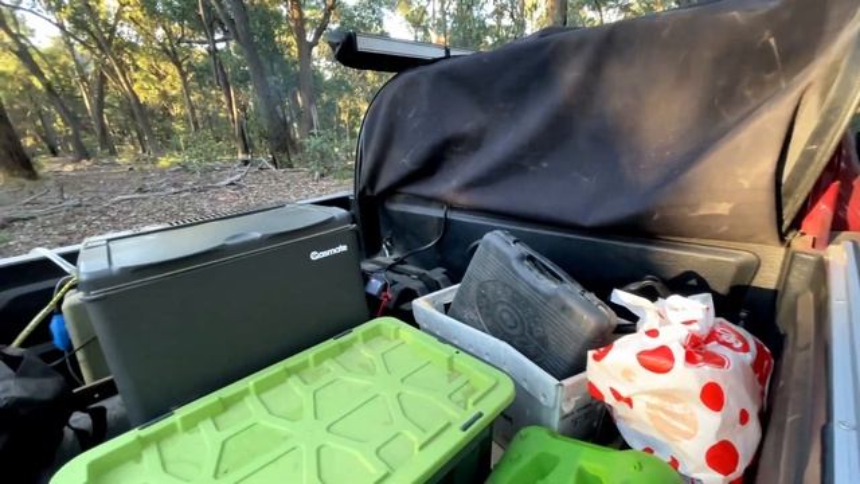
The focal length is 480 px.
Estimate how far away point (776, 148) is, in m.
0.91
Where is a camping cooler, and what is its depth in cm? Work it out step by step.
Pixel: (218, 299)
Endpoints: (97, 334), (358, 256)
Span in the image = √((358 - 97)² + (334 - 256)²) = 272 px
Real span ≈ 54.8 cm
Distance = focal length × real span / span in the image = 480 × 54.8 / 272 = 96.7 cm
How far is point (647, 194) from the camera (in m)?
1.07
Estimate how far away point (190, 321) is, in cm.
92.7
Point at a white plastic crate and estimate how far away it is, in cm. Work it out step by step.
Pixel: (524, 374)
Endpoints: (415, 300), (590, 433)
Span in the image = √((590 - 415)² + (433 - 300)²) = 220 px
Real span ≈ 45.5 cm
Distance = focal length × real span / span in the image = 480 × 45.5 / 220 = 99.3 cm
